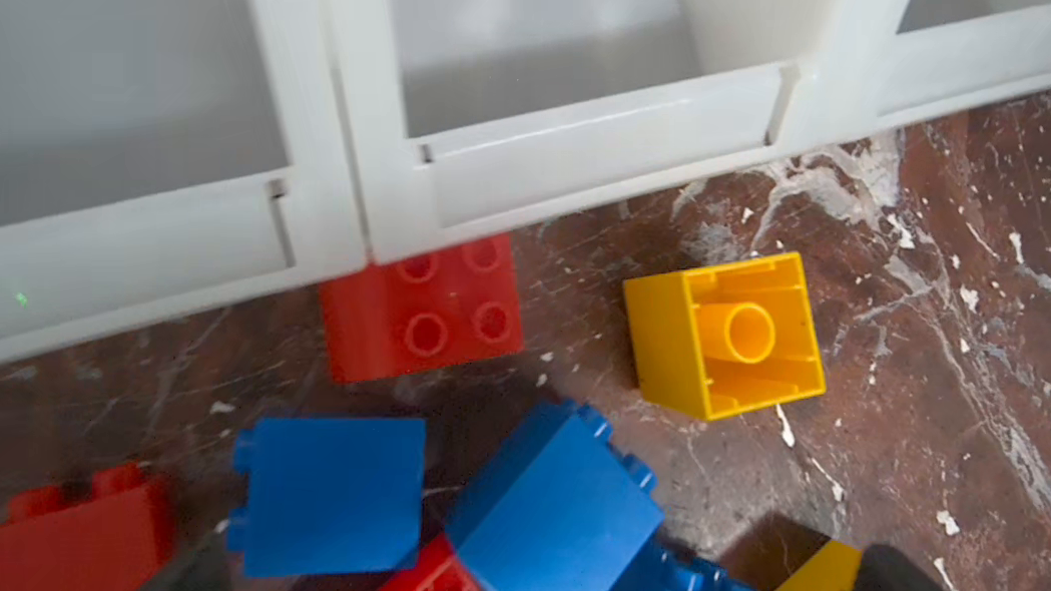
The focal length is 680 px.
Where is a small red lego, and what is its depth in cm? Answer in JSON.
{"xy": [431, 311], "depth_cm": 16.4}
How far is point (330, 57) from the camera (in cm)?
11.6
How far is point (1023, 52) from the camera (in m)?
0.198
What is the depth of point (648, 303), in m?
0.177
